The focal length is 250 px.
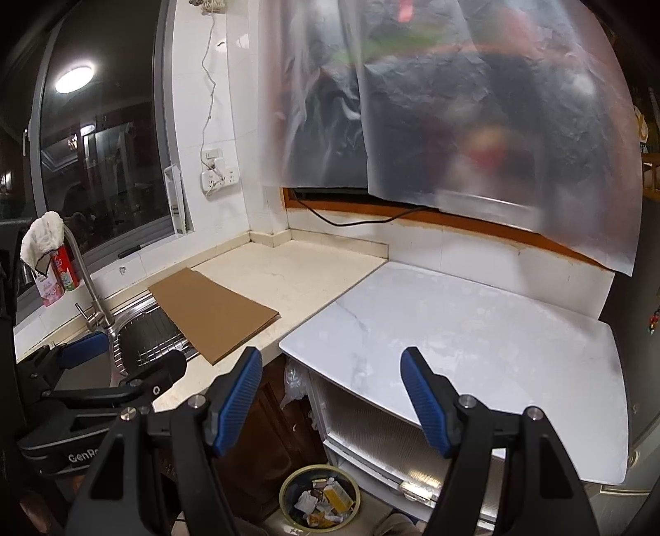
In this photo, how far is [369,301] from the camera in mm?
516

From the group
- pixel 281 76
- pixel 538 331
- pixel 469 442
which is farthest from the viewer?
pixel 281 76

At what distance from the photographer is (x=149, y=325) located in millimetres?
587

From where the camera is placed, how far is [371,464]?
478mm

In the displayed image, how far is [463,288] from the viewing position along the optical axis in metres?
0.515

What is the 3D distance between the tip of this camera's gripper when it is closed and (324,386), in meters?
0.367

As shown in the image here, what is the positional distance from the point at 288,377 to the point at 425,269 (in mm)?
417

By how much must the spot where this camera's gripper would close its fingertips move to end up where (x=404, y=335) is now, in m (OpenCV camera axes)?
(0.123, 0.052, 0.282)

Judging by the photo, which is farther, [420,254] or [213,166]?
[213,166]

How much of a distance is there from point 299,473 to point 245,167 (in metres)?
1.053

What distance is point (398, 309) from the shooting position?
0.480 metres

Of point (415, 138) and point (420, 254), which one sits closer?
point (415, 138)

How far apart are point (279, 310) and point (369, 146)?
1.305ft

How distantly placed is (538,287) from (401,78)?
1.736 feet

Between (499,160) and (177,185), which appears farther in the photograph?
(177,185)

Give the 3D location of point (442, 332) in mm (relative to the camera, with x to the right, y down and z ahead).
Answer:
(193, 85, 404)

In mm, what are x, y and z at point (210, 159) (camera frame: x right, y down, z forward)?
(-419, -427, 728)

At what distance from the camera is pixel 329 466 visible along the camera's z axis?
25.16 inches

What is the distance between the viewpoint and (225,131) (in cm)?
74.3

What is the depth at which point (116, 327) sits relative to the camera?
51.0 cm

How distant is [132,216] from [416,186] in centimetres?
91.6

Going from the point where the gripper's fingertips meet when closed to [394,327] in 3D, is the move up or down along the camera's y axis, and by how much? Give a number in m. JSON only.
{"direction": "down", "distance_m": 0.042}

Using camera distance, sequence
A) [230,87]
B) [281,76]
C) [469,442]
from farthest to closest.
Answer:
1. [230,87]
2. [281,76]
3. [469,442]

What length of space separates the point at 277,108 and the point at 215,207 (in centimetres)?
41.1

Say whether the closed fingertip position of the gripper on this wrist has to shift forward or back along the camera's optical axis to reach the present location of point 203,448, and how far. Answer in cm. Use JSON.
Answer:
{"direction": "back", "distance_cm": 7.4}

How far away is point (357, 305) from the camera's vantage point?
1.650ft

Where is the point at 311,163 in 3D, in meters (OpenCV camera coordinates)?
(-0.053, -0.319, 0.617)
